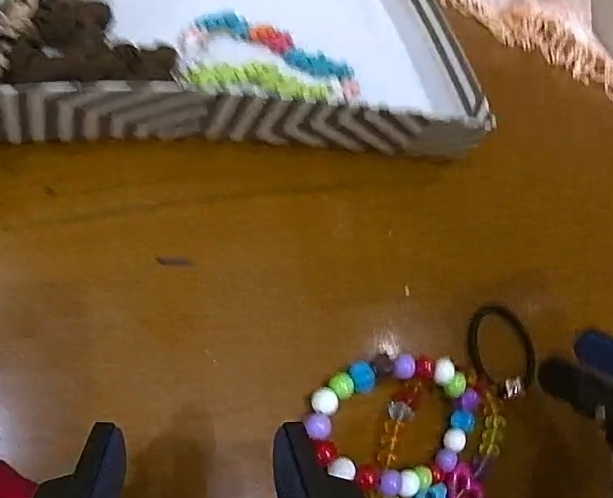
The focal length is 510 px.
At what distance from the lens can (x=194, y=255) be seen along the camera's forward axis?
188mm

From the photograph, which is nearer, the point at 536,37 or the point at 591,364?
the point at 591,364

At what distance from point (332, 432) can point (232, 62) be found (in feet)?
0.572

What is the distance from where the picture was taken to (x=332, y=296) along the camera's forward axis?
8.06 inches

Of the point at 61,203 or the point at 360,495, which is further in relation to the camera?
the point at 61,203

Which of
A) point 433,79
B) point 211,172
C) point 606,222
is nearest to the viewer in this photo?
point 211,172

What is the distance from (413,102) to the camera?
0.923 feet

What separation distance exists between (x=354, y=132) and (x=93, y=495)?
0.614ft

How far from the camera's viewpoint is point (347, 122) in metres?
0.216

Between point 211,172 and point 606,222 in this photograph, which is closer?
point 211,172

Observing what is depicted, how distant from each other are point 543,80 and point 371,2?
17.8 cm

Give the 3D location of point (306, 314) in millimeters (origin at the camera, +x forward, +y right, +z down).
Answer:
(196, 0, 25)

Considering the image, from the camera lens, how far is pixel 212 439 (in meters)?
0.161

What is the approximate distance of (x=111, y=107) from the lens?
0.171 meters

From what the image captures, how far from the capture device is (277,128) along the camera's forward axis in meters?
0.212

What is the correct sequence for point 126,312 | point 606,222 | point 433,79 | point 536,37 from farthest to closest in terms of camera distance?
point 536,37 > point 606,222 > point 433,79 > point 126,312

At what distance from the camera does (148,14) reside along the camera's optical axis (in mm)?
230

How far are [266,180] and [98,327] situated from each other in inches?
3.75

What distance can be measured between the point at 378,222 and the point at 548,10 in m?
0.353

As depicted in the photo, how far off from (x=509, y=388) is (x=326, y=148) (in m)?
0.141

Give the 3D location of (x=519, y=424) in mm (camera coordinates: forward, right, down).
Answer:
(220, 106, 80)

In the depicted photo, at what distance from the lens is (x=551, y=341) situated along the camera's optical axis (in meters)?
0.253

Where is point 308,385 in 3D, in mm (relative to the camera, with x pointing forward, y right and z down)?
(184, 2, 50)
